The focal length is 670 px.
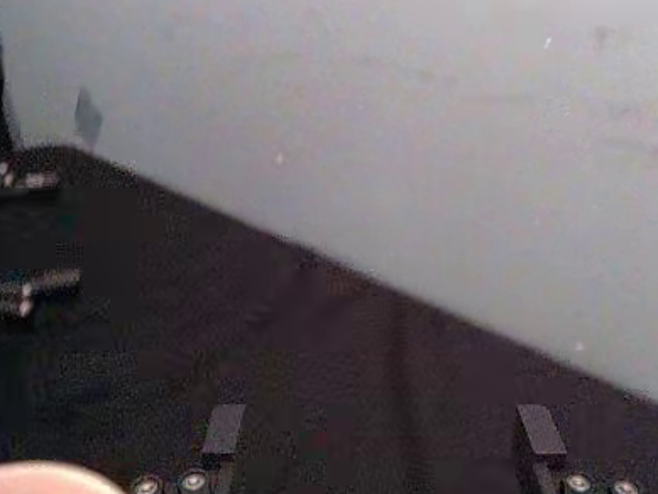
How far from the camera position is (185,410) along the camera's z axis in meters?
0.424

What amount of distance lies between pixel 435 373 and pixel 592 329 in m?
0.108

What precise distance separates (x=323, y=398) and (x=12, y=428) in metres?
0.191

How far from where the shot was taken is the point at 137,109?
71.7cm

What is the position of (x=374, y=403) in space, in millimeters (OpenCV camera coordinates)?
(29, 98, 422)

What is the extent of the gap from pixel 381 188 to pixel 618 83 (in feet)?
0.663

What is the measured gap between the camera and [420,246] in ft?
1.684

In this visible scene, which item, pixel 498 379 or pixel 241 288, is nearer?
pixel 498 379

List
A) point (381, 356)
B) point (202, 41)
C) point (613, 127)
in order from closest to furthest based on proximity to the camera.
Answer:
1. point (613, 127)
2. point (381, 356)
3. point (202, 41)

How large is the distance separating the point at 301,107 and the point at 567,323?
0.267 metres

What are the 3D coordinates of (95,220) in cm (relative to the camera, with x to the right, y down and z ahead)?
(-22.9, -2.6, 66.1)

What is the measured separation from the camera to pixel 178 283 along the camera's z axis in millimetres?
554

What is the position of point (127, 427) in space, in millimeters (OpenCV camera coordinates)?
(-122, 109, 413)

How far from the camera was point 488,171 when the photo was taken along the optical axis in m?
0.445

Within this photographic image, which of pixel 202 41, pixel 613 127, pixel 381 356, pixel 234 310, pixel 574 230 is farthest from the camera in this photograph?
pixel 202 41

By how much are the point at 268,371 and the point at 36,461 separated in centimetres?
14.7

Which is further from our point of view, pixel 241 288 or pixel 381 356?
pixel 241 288

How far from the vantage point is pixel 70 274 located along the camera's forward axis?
35.9 cm

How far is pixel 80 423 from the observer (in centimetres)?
41.8

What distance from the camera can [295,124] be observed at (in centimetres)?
55.8

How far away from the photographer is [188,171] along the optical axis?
696 millimetres

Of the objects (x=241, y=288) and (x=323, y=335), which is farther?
(x=241, y=288)

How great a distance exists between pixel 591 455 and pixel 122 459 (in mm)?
267
